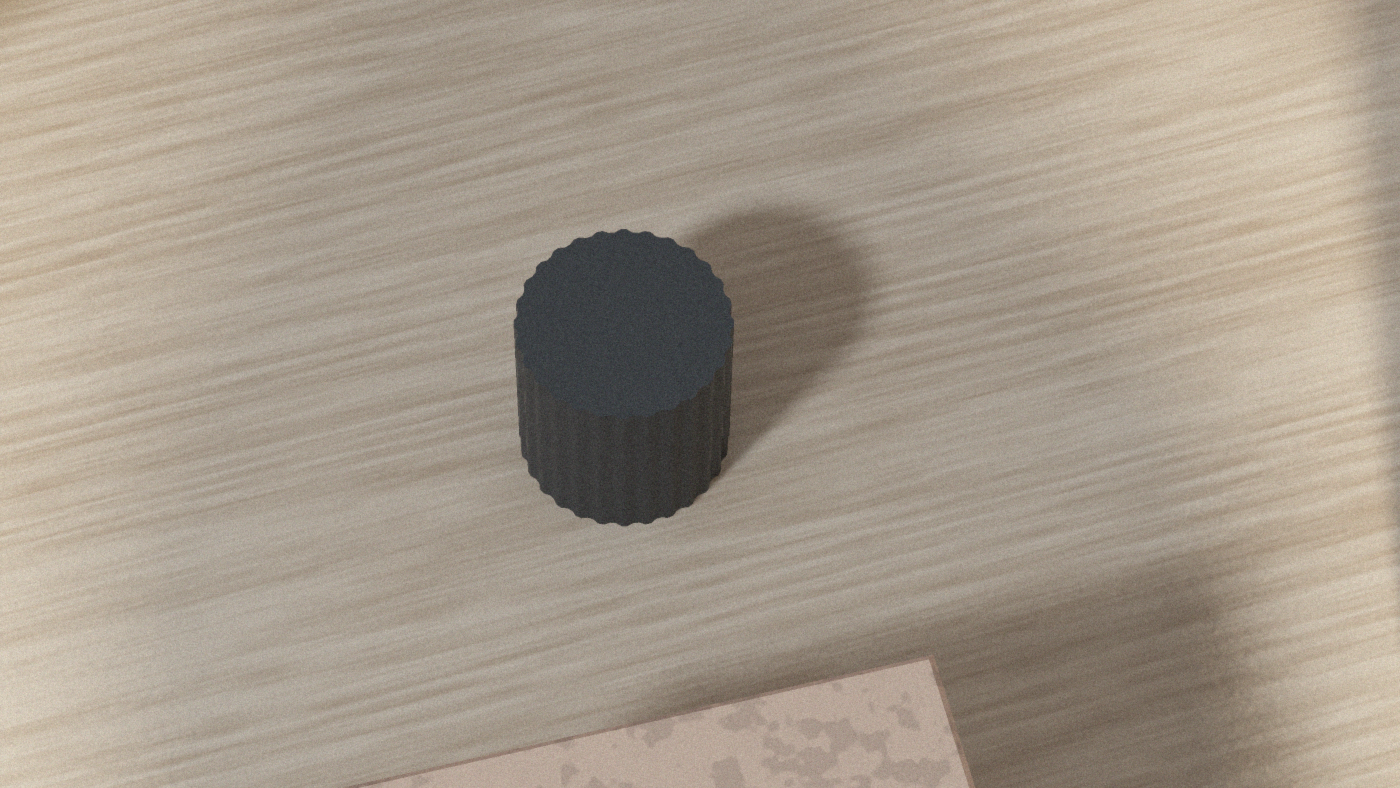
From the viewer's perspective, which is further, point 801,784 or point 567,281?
point 567,281

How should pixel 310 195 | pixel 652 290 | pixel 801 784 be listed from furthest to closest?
pixel 310 195, pixel 652 290, pixel 801 784

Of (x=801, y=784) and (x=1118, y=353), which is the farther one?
(x=1118, y=353)

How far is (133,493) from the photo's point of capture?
50.5cm

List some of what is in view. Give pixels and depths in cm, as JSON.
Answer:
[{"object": "cap", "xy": [624, 376], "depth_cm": 48.3}]

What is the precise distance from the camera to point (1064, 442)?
511 mm

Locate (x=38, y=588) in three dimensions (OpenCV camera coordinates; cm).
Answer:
(-8.2, 2.4, 49.9)

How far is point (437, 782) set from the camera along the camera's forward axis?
424 mm

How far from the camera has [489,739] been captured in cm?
48.9

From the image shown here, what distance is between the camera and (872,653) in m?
0.496

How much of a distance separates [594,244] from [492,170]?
0.042 metres

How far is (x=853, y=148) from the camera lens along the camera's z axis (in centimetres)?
53.3

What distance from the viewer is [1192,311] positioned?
52.1 centimetres

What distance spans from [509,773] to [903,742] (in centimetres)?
4.2

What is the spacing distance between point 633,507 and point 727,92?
2.62 inches

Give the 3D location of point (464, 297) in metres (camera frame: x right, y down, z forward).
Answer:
(-0.031, -0.013, 0.520)

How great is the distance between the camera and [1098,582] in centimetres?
50.1
